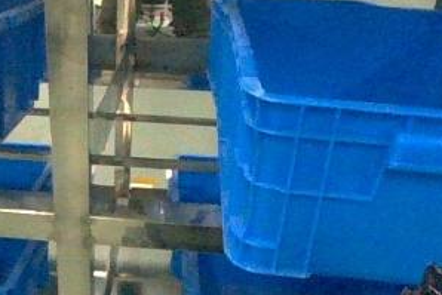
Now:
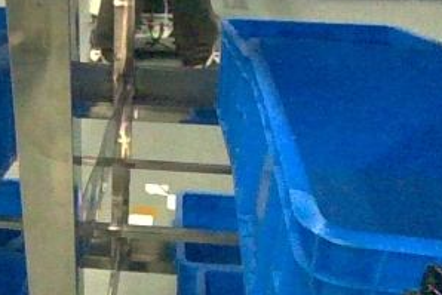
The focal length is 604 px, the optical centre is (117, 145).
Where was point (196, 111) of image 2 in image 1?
[191, 79]
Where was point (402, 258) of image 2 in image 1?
[316, 110]
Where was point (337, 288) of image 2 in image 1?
[273, 136]
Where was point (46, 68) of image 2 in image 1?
out of view
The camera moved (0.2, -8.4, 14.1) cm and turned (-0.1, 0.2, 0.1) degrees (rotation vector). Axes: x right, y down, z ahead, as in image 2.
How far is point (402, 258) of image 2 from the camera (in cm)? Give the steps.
In image 1: (316, 110)
Lens distortion: small
With the camera's turn undone = (316, 110) rotated by (0.1, -0.2, -0.1) degrees = (314, 109)
Shift in y = 109 - 258 = -149 px
Pixels from centre = 109 - 145 = -36 px
Depth = (focal length * move down - pixels from centre * move ahead) / shift = (604 * (-8.4) - (-36) * 14.1) / (-149) = (-5073.6 - (-507.6)) / (-149) = -4566 / (-149) = 30.6 cm
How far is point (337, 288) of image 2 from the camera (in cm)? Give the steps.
In image 1: (273, 136)
Lens distortion: small
With the camera's turn undone = (273, 136) rotated by (0.1, -0.2, -0.1) degrees = (271, 135)
Shift in y = 135 - 288 = -153 px
Pixels from centre = 135 - 145 = -10 px
Depth = (focal length * move down - pixels from centre * move ahead) / shift = (604 * (-8.4) - (-10) * 14.1) / (-153) = (-5073.6 - (-141)) / (-153) = -4932.6 / (-153) = 32.2 cm
